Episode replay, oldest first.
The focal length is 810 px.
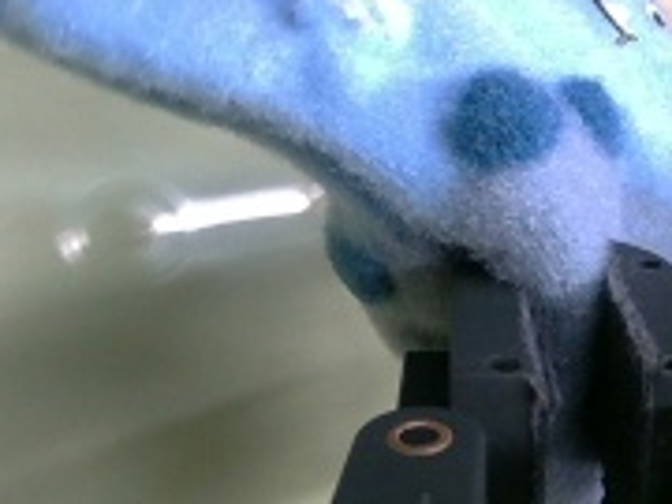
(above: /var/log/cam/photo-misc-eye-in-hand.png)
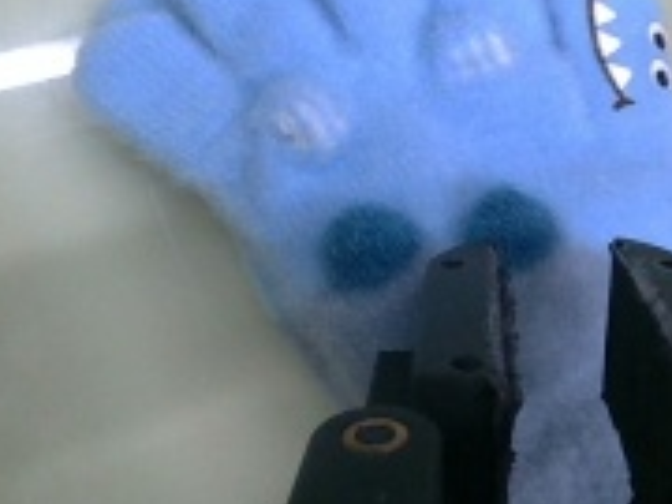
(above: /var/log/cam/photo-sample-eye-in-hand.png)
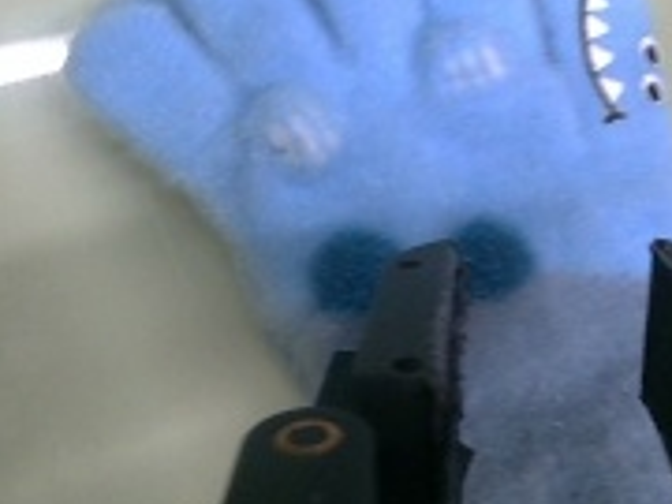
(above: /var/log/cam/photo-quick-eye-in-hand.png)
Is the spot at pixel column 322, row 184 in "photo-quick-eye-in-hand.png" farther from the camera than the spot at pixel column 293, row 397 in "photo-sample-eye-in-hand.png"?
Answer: No
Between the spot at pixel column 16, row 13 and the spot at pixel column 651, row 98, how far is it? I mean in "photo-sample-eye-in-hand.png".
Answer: 10.4 cm
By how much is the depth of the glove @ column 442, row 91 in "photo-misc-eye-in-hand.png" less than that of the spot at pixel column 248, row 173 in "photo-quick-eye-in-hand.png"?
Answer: 3.2 cm
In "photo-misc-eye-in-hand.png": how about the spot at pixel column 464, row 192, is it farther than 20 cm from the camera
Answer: No
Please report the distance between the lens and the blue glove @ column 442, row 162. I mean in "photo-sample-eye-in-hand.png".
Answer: 12.0 cm
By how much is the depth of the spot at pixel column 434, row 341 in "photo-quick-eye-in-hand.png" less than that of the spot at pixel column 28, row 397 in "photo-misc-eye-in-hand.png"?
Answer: 9.3 cm
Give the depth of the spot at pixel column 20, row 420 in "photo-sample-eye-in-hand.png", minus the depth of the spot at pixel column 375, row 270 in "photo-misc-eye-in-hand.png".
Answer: 3.5 cm
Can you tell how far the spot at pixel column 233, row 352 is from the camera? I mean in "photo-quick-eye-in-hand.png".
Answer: 14.2 cm
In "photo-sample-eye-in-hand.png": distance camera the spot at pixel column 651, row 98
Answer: 12.7 cm
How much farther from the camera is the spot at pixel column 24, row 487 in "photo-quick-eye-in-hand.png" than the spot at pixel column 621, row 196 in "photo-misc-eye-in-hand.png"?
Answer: 3.8 cm
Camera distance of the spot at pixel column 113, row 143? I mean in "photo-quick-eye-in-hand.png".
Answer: 14.1 cm
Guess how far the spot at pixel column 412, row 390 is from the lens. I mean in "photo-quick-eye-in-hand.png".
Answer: 7.1 cm
